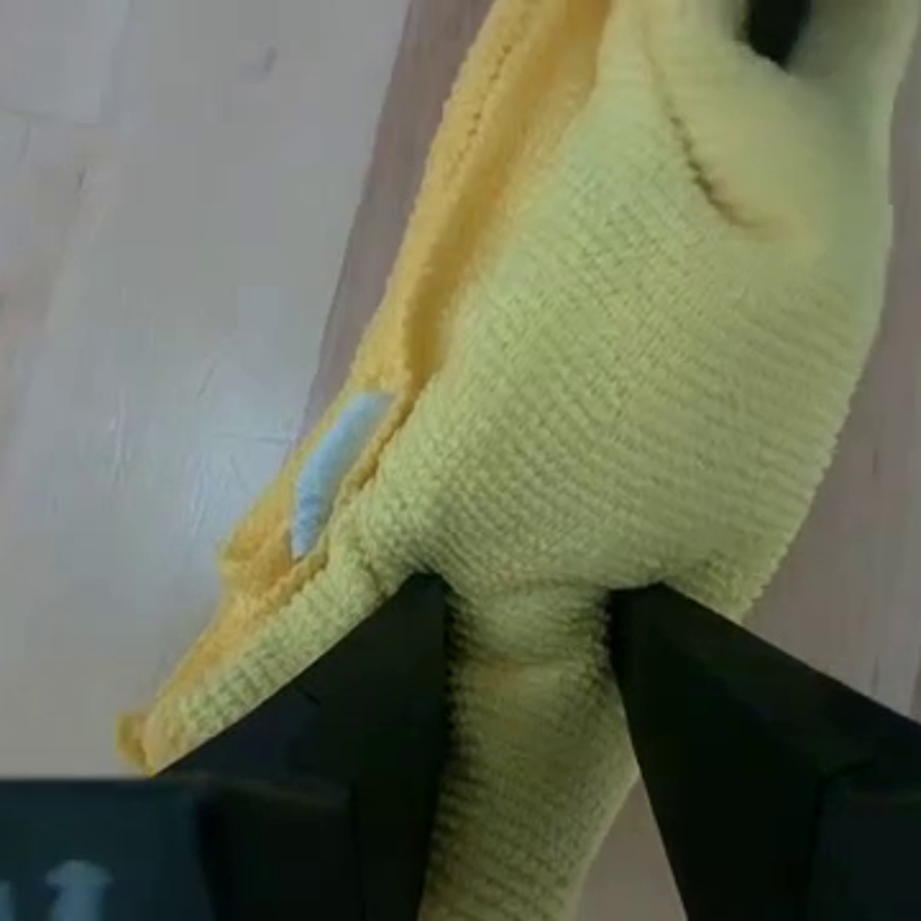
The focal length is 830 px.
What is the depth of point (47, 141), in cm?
11.6
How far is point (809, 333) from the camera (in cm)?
9.4
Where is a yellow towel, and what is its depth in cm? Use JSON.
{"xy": [610, 356], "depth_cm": 9.3}
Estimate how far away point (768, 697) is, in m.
0.07
